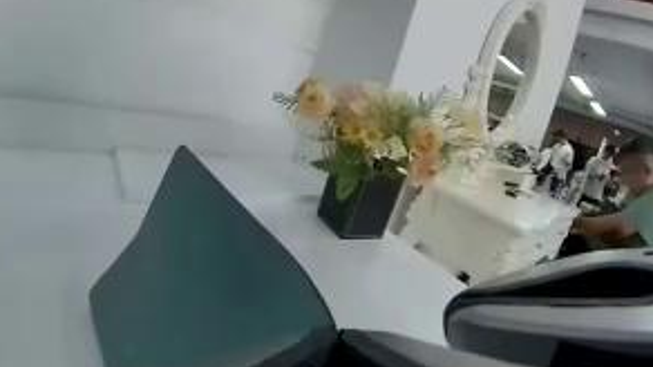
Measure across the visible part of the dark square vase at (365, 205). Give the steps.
Physical size ≈ 12.1 cm
Edge pixels: (320, 205), (394, 205)
Apparent size = 394 - 320 = 74 px
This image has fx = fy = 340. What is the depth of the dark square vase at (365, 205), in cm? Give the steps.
Depth = focal length × physical size / apparent size = 340 × 12.1 / 74 = 55.6 cm
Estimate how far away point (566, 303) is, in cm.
10.1
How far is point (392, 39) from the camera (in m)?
0.606
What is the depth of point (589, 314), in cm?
9.1
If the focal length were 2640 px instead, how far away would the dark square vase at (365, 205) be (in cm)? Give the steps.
Depth = focal length × physical size / apparent size = 2640 × 12.1 / 74 = 431.7 cm
